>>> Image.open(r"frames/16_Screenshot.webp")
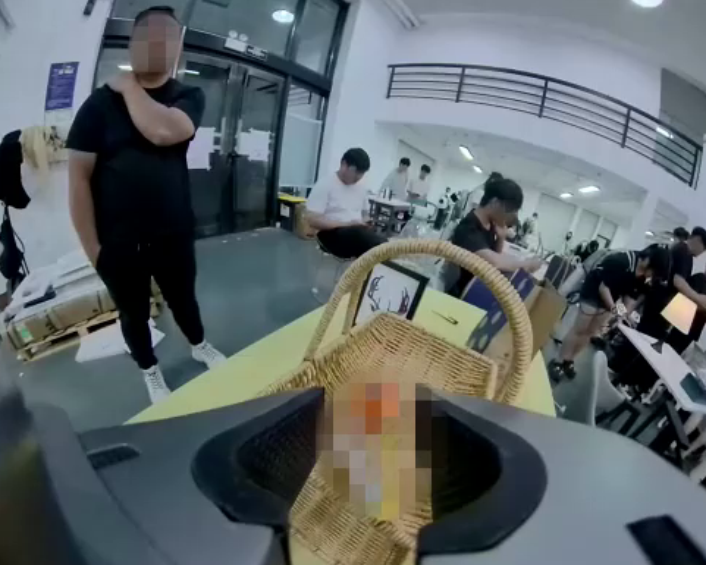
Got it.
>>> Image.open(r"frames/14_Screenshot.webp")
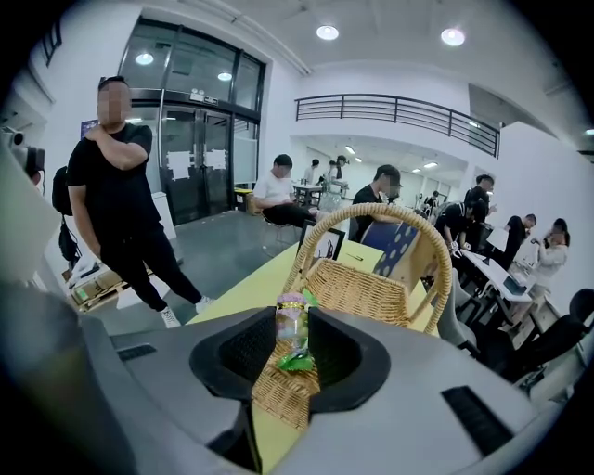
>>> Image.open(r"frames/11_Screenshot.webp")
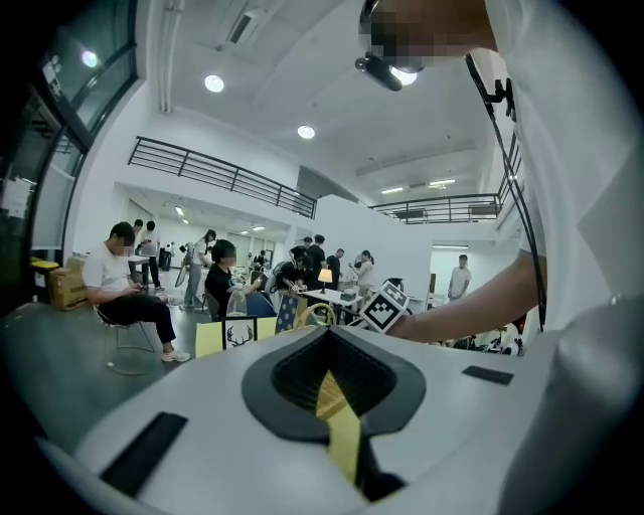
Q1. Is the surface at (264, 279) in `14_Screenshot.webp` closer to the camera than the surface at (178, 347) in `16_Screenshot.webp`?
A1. yes

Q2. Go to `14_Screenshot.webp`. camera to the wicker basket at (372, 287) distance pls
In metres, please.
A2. 0.21

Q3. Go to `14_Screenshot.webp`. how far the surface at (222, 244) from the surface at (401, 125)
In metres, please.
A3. 4.63

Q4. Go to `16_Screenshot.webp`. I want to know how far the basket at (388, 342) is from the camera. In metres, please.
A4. 0.25

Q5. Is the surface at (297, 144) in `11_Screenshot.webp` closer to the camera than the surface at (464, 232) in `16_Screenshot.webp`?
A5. no

